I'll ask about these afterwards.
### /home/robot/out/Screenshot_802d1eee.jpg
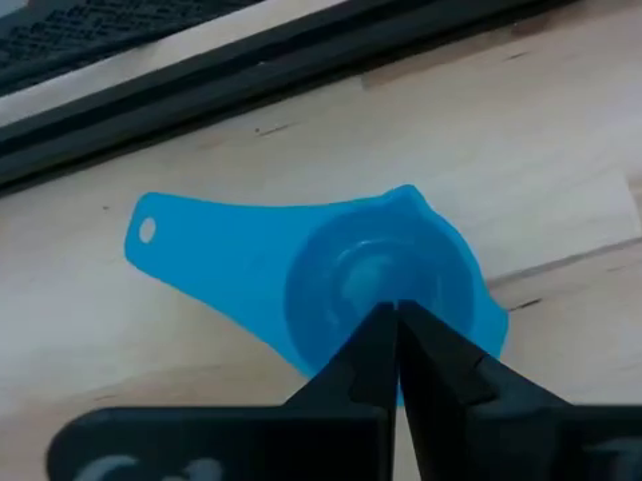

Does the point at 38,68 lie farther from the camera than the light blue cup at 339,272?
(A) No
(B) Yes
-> (B)
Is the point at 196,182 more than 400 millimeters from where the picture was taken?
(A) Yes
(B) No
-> (B)
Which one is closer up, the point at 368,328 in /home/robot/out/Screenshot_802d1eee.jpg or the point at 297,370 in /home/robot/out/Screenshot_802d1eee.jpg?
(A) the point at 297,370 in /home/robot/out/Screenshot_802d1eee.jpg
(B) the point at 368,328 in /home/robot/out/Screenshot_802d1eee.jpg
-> (B)
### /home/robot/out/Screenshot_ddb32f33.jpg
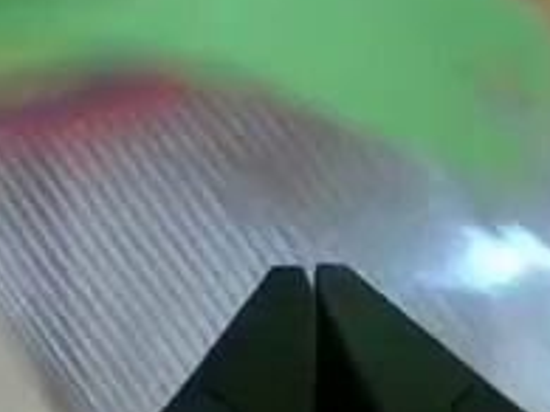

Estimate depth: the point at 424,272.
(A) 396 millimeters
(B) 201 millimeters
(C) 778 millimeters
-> (B)
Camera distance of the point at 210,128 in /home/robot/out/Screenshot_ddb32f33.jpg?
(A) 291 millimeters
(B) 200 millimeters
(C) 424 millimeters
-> (B)
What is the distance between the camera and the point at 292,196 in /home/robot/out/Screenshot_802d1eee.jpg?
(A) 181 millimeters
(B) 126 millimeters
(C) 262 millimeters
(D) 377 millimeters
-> (A)
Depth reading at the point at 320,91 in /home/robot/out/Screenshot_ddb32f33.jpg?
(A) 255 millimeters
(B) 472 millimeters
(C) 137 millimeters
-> (C)
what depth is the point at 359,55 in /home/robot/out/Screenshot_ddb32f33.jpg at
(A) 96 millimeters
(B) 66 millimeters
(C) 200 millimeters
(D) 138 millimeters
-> (D)
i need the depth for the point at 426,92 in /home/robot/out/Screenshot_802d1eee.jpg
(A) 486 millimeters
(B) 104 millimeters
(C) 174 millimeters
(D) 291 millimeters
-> (C)
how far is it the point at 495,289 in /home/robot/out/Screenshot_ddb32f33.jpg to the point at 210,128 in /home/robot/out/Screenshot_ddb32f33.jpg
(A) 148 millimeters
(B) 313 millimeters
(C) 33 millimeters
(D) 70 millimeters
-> (D)
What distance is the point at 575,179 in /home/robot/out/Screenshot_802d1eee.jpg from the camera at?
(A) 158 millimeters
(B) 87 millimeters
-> (A)
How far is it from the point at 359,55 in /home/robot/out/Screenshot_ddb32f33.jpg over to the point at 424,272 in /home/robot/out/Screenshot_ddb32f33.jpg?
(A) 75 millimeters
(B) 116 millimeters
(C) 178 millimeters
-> (A)
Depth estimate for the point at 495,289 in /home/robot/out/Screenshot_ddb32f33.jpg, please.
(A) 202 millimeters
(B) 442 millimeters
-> (A)
